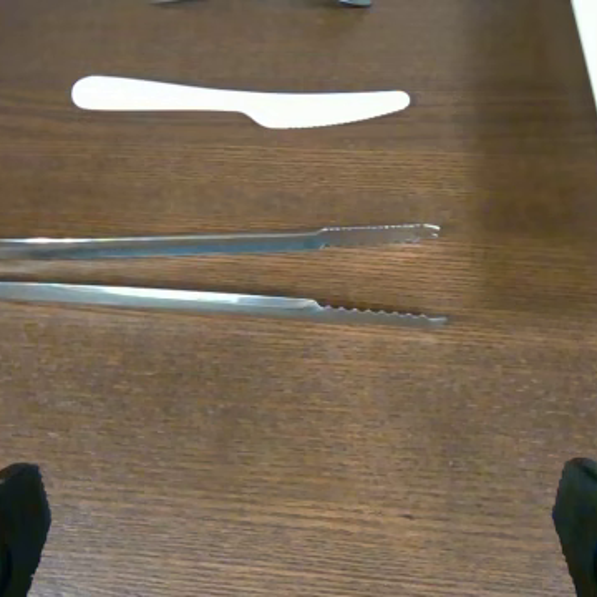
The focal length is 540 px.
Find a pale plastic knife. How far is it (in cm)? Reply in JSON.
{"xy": [279, 110], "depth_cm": 26.7}
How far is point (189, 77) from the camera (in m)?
0.285
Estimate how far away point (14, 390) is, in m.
0.214
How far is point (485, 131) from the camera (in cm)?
24.8
